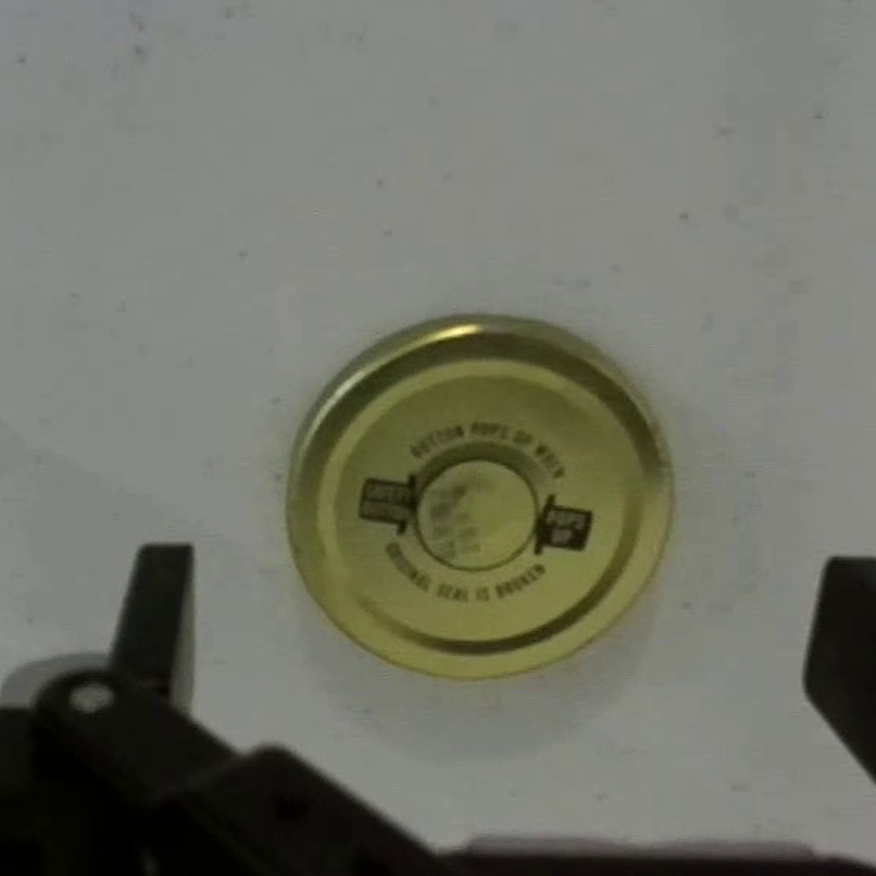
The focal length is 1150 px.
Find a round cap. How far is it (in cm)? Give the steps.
Location: (478, 477)
Opposite edges: (289, 496), (670, 496)
Apparent size = 670 - 289 = 381 px
True size ≈ 6.5 cm
Distance = focal length · true size / apparent size = 1150 · 6.5 / 381 = 19.6 cm
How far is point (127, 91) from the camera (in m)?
0.18
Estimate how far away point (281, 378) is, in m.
0.20
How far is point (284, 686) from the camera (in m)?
0.22
